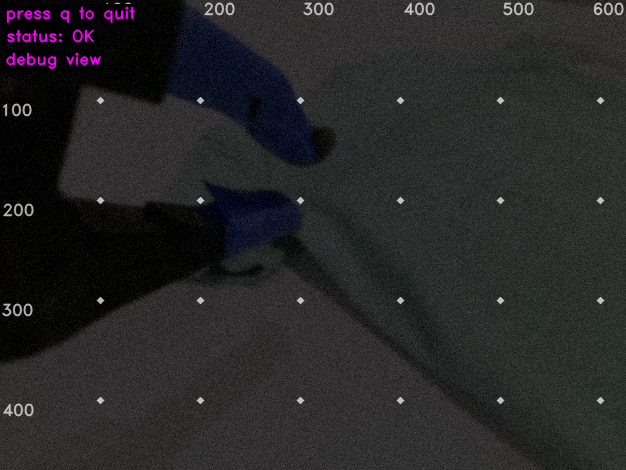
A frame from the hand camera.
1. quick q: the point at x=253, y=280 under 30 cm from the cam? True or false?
True.
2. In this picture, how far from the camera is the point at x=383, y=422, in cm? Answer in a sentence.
Its depth is about 10.2 cm.
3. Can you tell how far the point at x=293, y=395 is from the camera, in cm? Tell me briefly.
About 10.9 cm.
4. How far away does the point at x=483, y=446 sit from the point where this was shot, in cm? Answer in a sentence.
The point at x=483, y=446 sits about 9.7 cm away.
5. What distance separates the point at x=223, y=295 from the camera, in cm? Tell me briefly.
14.0 cm from the camera.
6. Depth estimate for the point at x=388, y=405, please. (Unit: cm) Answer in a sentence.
I'd estimate 10.5 cm.
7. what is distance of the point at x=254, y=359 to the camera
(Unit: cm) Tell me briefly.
Roughly 11.8 cm from the viewpoint.
